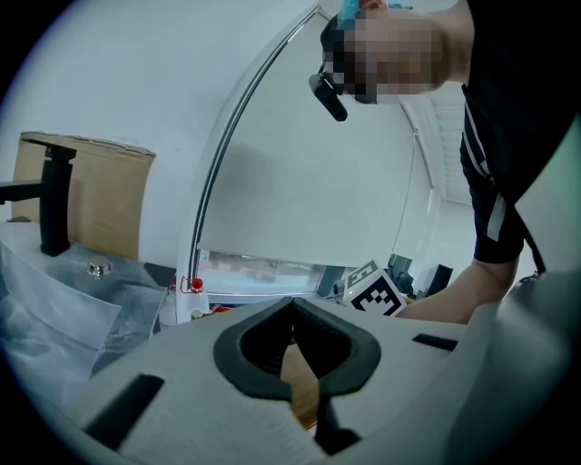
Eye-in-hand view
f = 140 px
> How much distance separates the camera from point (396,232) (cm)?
It's about 129.3 cm away.
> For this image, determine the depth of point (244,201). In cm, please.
48.5 cm from the camera.
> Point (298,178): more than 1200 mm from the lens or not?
nope
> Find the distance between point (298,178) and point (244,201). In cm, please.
25.0 cm
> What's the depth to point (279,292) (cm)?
I'd estimate 90.1 cm.
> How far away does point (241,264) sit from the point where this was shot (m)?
Somewhere near 0.900 m.
